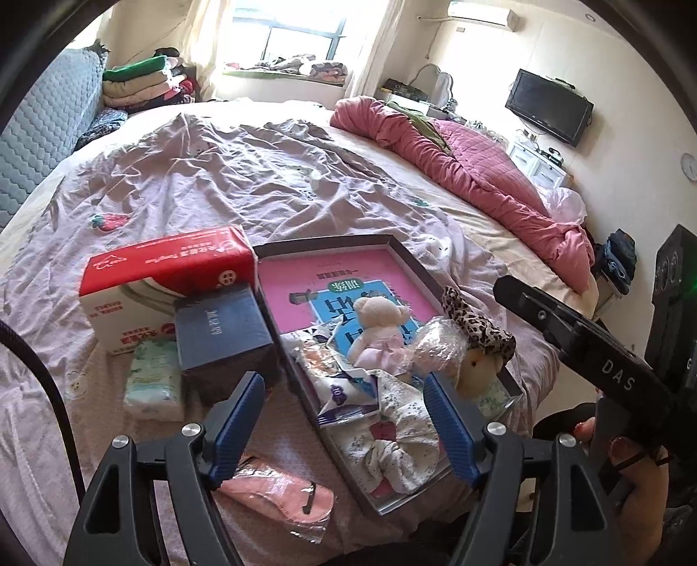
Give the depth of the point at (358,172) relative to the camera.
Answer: 63.9 cm
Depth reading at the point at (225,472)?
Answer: 6.6 cm
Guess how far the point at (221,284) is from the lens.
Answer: 21.8 cm
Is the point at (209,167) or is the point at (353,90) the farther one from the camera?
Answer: the point at (353,90)
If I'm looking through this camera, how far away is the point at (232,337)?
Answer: 18.6 cm
